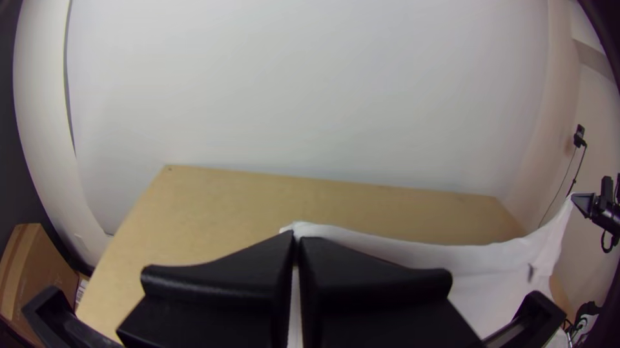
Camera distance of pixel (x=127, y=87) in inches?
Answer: Estimated at 16.1 inches.
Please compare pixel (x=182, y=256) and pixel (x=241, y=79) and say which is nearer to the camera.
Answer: Looks like pixel (x=182, y=256).
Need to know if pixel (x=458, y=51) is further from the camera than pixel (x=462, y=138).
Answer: No.
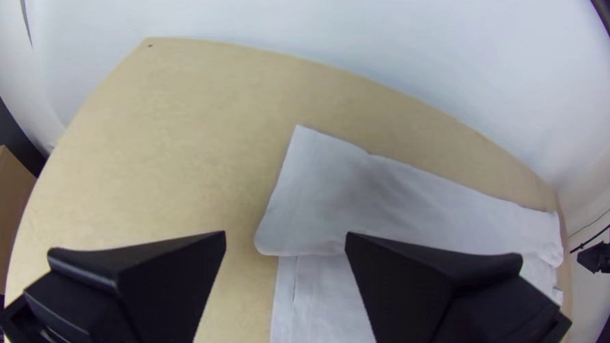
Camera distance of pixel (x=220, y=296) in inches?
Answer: Estimated at 5.3 inches.
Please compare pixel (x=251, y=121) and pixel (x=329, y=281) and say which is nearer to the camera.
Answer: Looks like pixel (x=329, y=281).
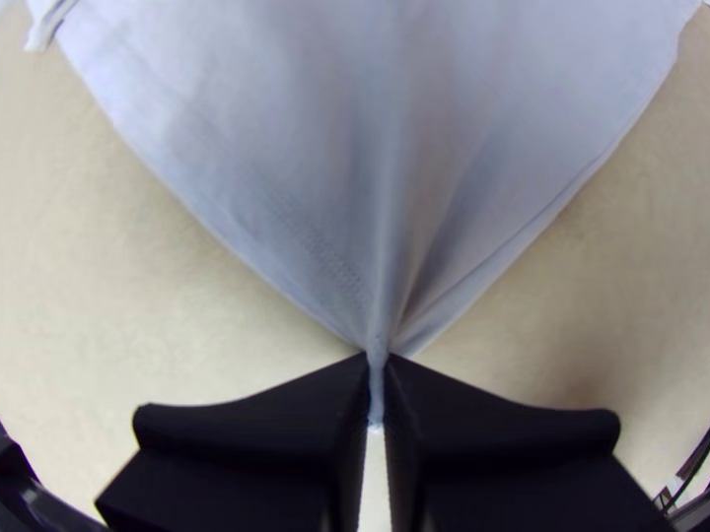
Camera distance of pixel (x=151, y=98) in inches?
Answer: Estimated at 4.5 inches.
